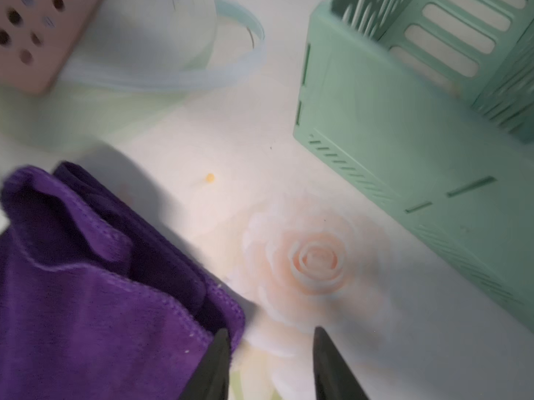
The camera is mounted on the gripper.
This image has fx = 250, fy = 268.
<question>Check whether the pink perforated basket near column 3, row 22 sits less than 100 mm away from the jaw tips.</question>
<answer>No.</answer>
